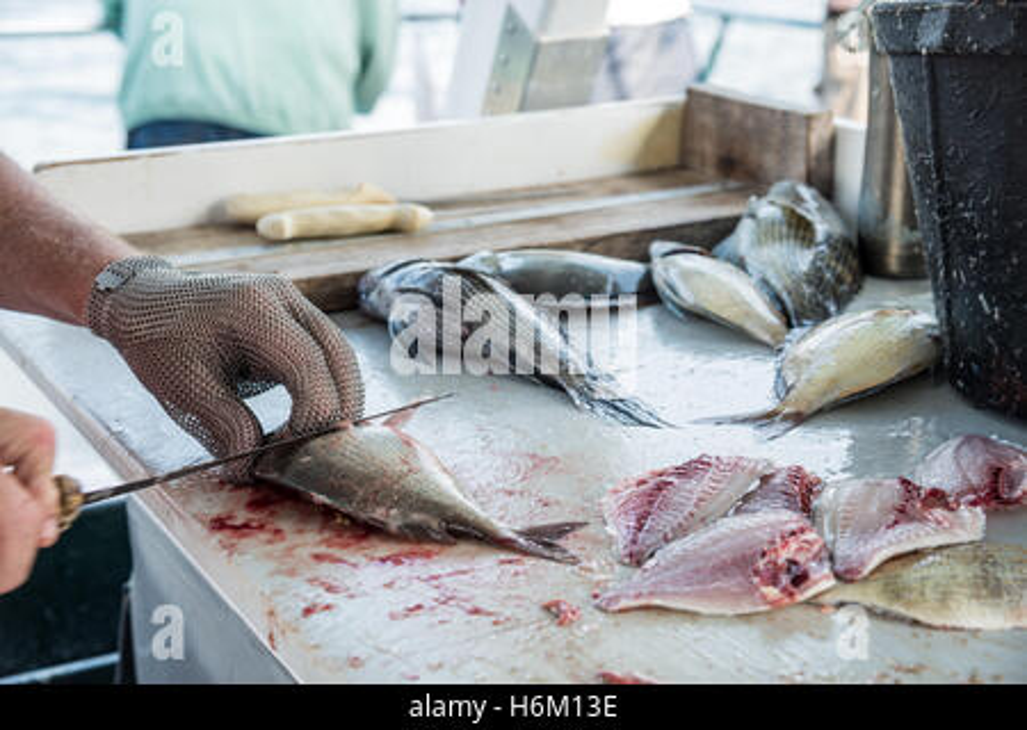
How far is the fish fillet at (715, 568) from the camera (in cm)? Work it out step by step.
Endpoints: (595, 600), (830, 561)
Real size ≈ 9.9 cm
Size in pixels = √((830 − 595)² + (600 − 561)²) = 238 px
Focal length ≈ 1500 px
Depth = focal length × real size ÷ size in pixels = 1500 × 9.9 ÷ 238 = 62.4 cm
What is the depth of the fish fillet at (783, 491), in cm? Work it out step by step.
Endpoints: (733, 508), (812, 510)
Real size ≈ 3.6 cm
Size in pixels = √((812 − 733)² + (510 − 508)²) = 79 px
Depth = focal length × real size ÷ size in pixels = 1500 × 3.6 ÷ 79 = 68.4 cm
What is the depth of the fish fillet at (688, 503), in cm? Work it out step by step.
Endpoints: (615, 552), (771, 462)
Real size ≈ 8.3 cm
Size in pixels = √((771 − 615)² + (552 − 462)²) = 180 px
Depth = focal length × real size ÷ size in pixels = 1500 × 8.3 ÷ 180 = 69.2 cm
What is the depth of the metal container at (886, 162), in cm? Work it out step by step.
Endpoints: (871, 46), (911, 279)
Real size ≈ 16.9 cm
Size in pixels = √((911 − 871)² + (279 − 46)²) = 236 px
Depth = focal length × real size ÷ size in pixels = 1500 × 16.9 ÷ 236 = 107.4 cm
